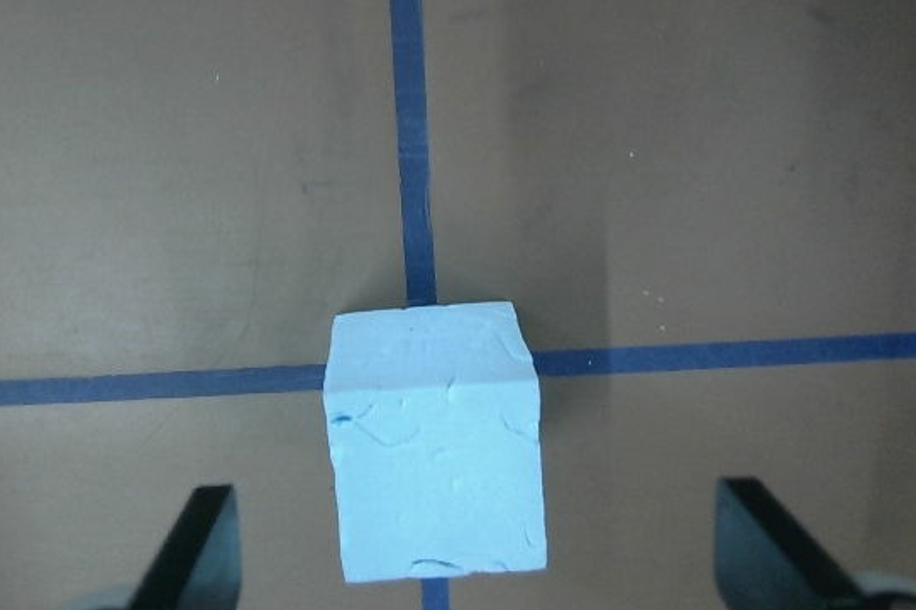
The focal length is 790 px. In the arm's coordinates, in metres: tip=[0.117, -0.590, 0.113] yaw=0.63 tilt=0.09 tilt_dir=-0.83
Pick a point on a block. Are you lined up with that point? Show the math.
Block: at (430, 388)
Going straight down, the gripper lands at: (454, 382)
Offset right in the picture ≈ -0.006 m
Offset up in the picture ≈ 0.000 m
Picture right, in the arm's axes = (cos(yaw), sin(yaw)) = (cos(0.63), sin(0.63)) = (0.808, 0.589)
Picture up, in the arm's axes = (-sin(yaw), cos(yaw)) = (-0.589, 0.808)
Move = offset right × picture right + offset up × picture up = -0.006 × (0.808, 0.589) + 0.000 × (-0.589, 0.808) = (-0.005, -0.004) m
Goal = tip + move = (0.117, -0.590) + (-0.005, -0.004) = (0.112, -0.594) m
Distance to move = √((-0.005)² + (-0.004)²) = 0.006 m
Lined up (within 0.02 m)? 0.006 < 0.02, so yes
